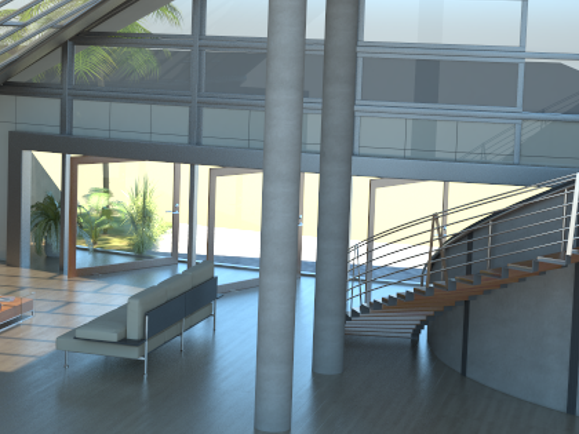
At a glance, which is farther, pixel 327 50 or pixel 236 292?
pixel 236 292

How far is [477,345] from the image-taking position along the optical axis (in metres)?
14.6

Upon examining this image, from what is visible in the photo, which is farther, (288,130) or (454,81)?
(454,81)

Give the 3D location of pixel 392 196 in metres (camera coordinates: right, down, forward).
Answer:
(1.54, -0.31, 18.31)

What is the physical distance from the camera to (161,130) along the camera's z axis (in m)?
19.3

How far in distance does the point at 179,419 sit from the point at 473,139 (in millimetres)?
7185

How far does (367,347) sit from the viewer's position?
1602cm

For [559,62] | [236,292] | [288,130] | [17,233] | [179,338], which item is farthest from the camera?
[17,233]

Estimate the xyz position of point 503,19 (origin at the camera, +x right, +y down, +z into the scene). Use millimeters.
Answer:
(3099, -2851, 17581)

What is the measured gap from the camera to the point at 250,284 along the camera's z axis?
19.6 m

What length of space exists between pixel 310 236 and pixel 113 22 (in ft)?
23.9

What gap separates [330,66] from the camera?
14.2m

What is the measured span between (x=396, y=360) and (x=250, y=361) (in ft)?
6.07

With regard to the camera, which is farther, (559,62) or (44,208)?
(44,208)

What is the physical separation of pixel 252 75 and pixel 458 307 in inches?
221

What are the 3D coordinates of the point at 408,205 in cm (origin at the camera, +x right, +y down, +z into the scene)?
(182, -17, 1872)

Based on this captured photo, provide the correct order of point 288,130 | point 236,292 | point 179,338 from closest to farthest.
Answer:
point 288,130 → point 179,338 → point 236,292

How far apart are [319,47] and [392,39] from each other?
111 cm

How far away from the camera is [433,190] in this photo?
63.2 ft

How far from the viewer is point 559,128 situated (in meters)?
17.6

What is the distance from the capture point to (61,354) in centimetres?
1509

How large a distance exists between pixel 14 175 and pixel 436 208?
700cm

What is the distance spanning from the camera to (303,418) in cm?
1296
